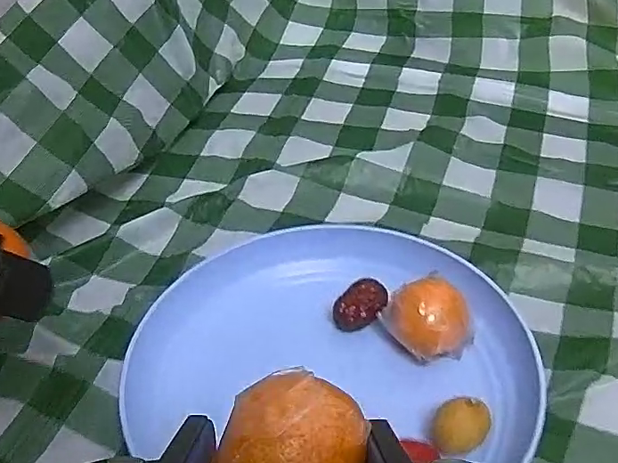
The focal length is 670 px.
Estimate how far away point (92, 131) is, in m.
0.402
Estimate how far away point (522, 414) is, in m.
0.286
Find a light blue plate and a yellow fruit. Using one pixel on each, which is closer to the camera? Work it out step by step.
Light blue plate: pixel (248, 313), depth: about 35.6 cm
Yellow fruit: pixel (460, 422), depth: about 28.1 cm
Compare the depths: 28.1 < 35.6
Closer to the camera: yellow fruit
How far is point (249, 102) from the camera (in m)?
0.520
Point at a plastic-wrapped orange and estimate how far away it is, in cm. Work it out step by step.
Location: (430, 318)
Opposite edges: (399, 287), (461, 349)
Size in pixels = sqrt((461 - 399)^2 + (349 - 287)^2) = 88 px
Physical size: about 4.3 cm
Distance from the camera = focal length * physical size / size in pixels = 670 * 4.3 / 88 = 32.7 cm
